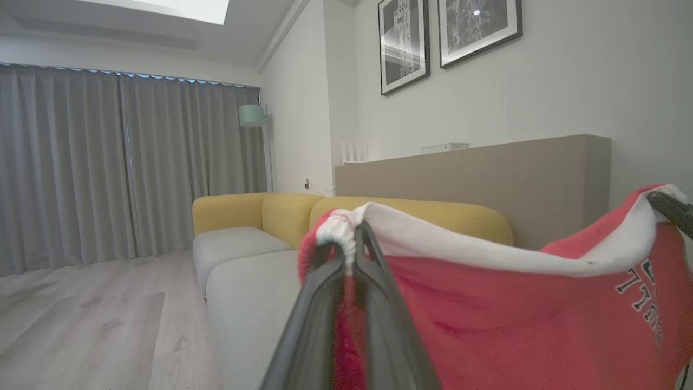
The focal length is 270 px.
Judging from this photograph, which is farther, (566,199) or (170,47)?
(170,47)

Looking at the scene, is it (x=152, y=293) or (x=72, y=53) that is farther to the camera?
(x=72, y=53)

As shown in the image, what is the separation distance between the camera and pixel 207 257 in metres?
1.693

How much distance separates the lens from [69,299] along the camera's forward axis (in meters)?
1.822

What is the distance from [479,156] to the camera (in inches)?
39.31

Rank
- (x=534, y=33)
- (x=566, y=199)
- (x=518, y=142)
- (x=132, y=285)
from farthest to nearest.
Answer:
1. (x=132, y=285)
2. (x=534, y=33)
3. (x=518, y=142)
4. (x=566, y=199)

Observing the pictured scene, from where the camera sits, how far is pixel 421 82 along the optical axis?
1561 mm

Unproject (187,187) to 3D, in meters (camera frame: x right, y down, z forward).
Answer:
(-1.944, -0.243, 3.208)

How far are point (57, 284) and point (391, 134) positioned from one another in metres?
3.029

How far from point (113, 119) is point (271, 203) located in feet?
6.900

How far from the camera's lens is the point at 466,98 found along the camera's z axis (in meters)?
1.325

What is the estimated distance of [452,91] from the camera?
1.386 meters

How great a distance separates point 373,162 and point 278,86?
1.947 m

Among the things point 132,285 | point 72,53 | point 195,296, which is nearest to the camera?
point 195,296

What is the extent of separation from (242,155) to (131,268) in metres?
1.778

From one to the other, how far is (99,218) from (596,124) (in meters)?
4.050

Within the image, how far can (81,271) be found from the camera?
2.465 m

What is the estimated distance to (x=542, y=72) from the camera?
1025 mm

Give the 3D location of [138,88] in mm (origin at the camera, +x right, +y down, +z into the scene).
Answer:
(-2354, -1347, 2897)

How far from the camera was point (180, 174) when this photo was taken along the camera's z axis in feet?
10.364

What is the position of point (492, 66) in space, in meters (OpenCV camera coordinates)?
(0.674, -0.646, 1.195)

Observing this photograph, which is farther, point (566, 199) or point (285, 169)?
point (285, 169)

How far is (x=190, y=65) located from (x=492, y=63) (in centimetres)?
333.8
